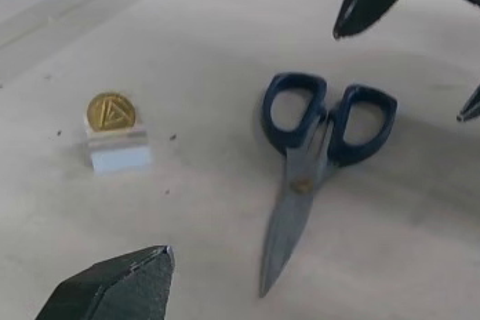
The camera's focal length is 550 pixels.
What's the minimum gripper opening that fits around the gold coin seen at <109, 113> in meters? Answer in a sentence.
The width across the gold coin seen at <109, 113> works out to 0.023 m.
camera to the gold coin seen at <109, 113> distance pls
Give it in meters. Answer in a sentence.
From the lens, the gold coin seen at <109, 113> is about 0.275 m away.
